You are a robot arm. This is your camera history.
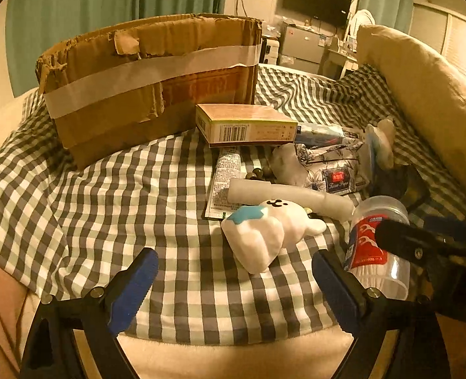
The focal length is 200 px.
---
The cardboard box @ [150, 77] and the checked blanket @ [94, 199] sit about 132 mm from each other.
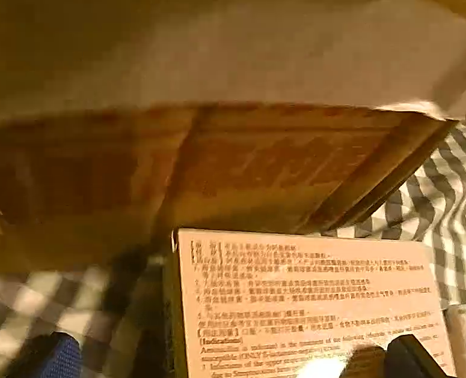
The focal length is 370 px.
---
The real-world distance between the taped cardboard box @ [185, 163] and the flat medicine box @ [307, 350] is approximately 59 mm.
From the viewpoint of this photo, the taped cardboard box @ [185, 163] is 78 mm away.
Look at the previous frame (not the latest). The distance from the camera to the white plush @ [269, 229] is 122 mm.
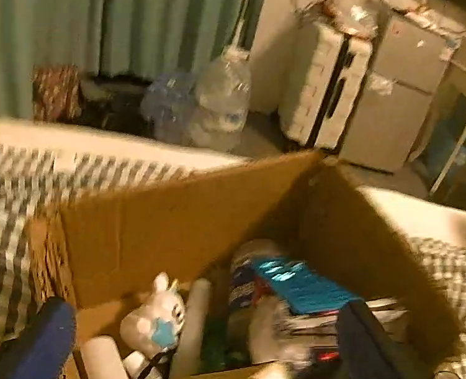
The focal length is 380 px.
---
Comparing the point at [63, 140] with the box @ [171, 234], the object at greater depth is the point at [63, 140].
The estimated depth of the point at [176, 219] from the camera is 314 mm.
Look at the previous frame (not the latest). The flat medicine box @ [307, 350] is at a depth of 93 mm.
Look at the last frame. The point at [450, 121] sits 1872 mm from the camera.
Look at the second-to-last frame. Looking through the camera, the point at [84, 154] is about 62 mm away.
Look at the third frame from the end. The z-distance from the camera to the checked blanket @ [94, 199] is 166 mm.
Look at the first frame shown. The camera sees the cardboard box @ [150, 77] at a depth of 166 mm.
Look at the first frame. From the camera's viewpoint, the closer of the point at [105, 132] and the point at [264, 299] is the point at [264, 299].
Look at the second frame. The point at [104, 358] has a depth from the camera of 104 mm.
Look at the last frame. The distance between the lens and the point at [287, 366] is 256 mm.
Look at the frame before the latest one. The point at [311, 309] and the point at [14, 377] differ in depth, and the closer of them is the point at [14, 377].
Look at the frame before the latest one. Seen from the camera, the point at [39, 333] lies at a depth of 100 mm.
